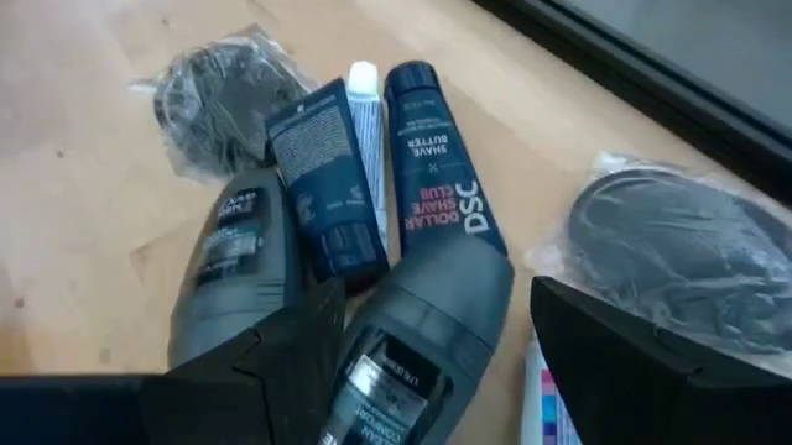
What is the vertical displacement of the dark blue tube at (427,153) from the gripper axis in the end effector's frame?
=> 2.2 centimetres up
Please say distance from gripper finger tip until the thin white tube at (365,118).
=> 11.3 centimetres
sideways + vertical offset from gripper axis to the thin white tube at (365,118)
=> 2.6 centimetres to the left, 3.6 centimetres up
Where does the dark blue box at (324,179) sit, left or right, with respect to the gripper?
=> Left
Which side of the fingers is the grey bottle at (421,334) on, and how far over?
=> 0.3 centimetres to the left
